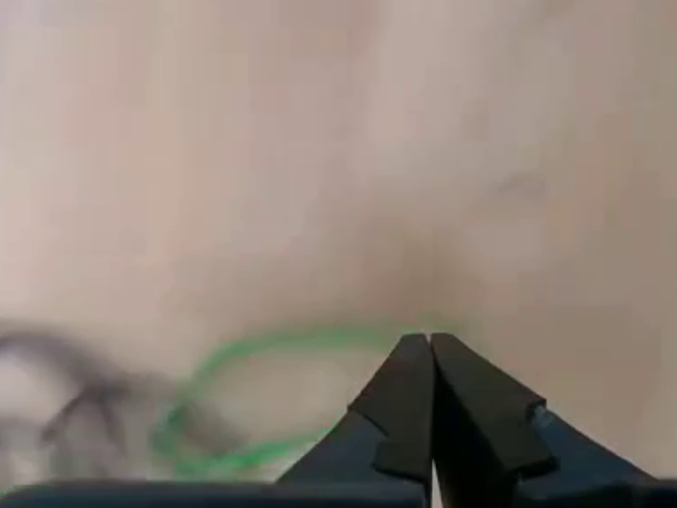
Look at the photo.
Is point x=72, y=380 less than 0.34 metres out from the lens?
1. Yes 2. No
1

Point x=227, y=154 and point x=72, y=380: distance?
1. 0.037 metres 2. 0.072 metres
2

How far away from the viewer does point x=590, y=369 sit?
1. 0.220 metres 2. 0.144 metres 3. 0.336 metres 4. 0.094 metres
2

Find the depth of point x=536, y=228.
1. 0.144 metres 2. 0.093 metres
1

What depth does the camera see point x=43, y=181 at?
1. 0.323 metres 2. 0.155 metres 3. 0.074 metres
2

How far does point x=168, y=333 lie from the point of view of this shot?
1. 0.047 metres 2. 0.154 metres 3. 0.085 metres
2

What's the camera's distance to point x=227, y=154?
1. 0.150 metres 2. 0.104 metres
1

Give me the direct distance from point x=165, y=88 to point x=536, y=228.
1. 0.101 metres 2. 0.053 metres
1

